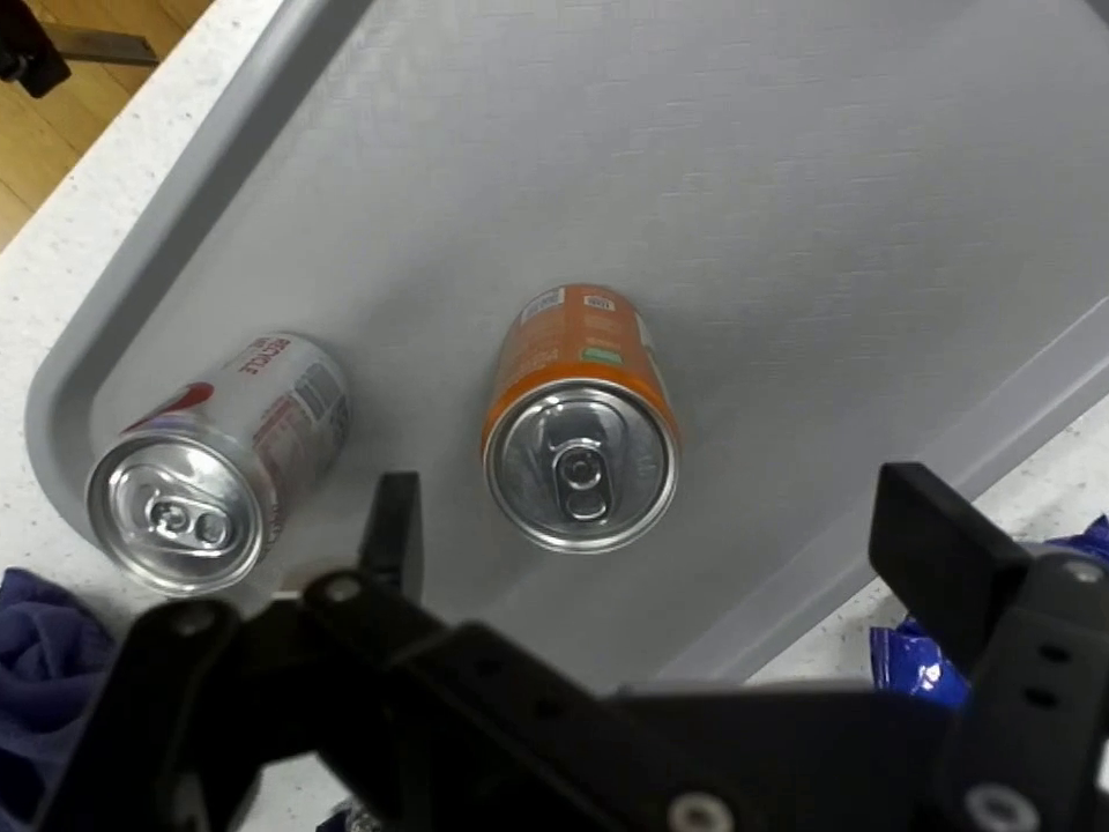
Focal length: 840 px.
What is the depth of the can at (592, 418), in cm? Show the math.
Actual size ≈ 5.1 cm
Endpoints: (486, 418), (674, 418)
Apparent size = 674 - 486 = 188 px
Distance = focal length * actual size / apparent size = 840 * 5.1 / 188 = 22.8 cm
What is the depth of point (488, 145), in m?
0.304
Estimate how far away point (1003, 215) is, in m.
0.297
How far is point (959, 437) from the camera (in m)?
0.324
